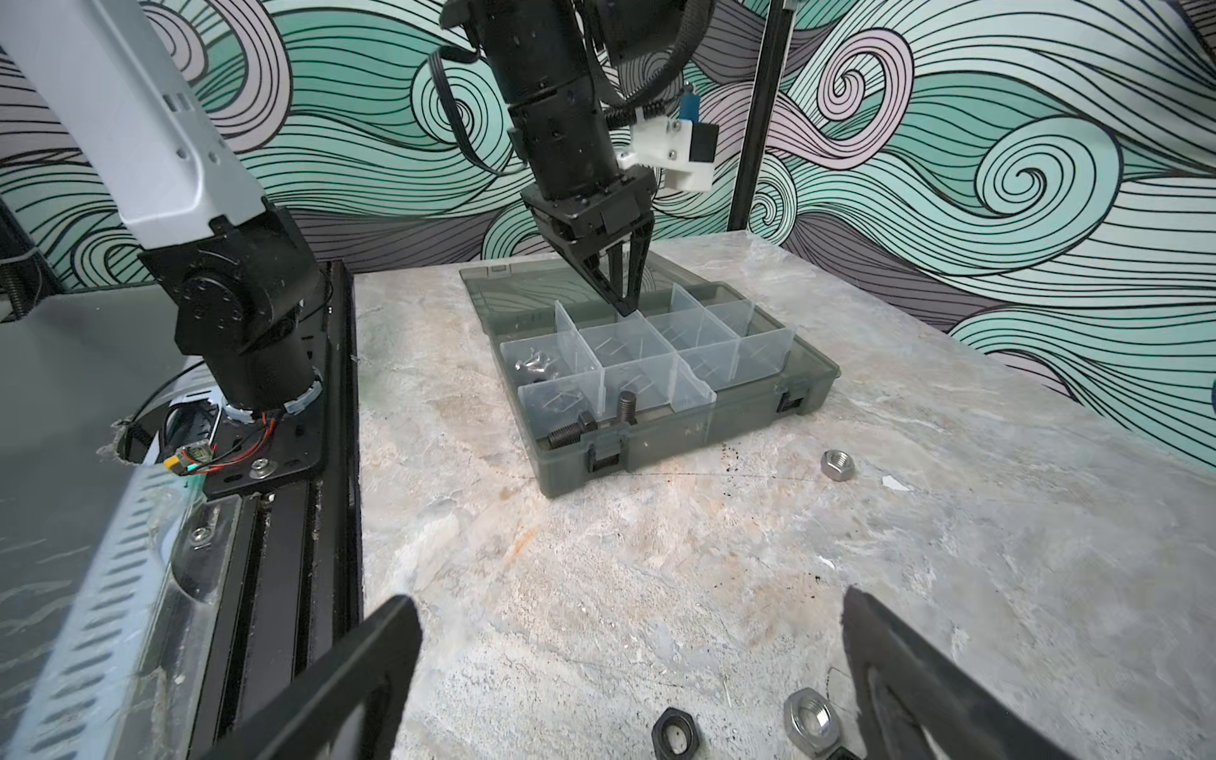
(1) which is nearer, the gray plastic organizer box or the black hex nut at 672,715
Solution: the black hex nut
